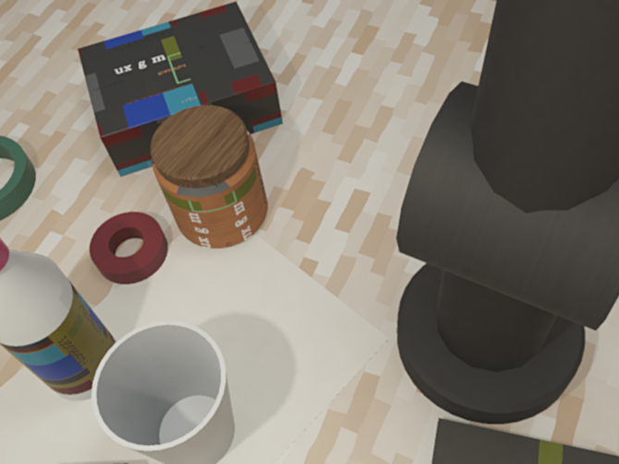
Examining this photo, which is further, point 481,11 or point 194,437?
point 481,11

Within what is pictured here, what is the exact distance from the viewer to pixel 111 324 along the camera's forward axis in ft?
1.92

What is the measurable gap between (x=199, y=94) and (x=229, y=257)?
163 mm

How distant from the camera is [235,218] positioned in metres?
0.58

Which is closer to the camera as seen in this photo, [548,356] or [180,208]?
[548,356]

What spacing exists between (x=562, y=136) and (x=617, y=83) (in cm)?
3.4

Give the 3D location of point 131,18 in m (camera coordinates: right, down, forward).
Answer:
(-0.216, -0.258, 0.814)

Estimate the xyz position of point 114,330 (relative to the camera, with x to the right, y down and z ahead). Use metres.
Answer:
(-0.169, 0.086, 0.582)

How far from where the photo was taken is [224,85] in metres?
0.65

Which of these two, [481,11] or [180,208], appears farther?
[481,11]

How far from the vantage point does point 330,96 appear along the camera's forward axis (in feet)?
2.35

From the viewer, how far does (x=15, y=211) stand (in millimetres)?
663

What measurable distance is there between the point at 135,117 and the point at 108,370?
10.81 inches

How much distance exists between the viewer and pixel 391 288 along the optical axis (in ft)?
1.91

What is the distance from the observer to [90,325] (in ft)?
1.65

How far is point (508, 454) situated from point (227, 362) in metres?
0.23

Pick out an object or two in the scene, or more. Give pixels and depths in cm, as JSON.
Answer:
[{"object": "box", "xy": [176, 80], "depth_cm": 66.0}, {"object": "cup", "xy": [166, 394], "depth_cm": 52.1}, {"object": "jar", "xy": [210, 176], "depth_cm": 53.3}]

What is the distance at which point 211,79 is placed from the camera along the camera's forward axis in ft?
2.15
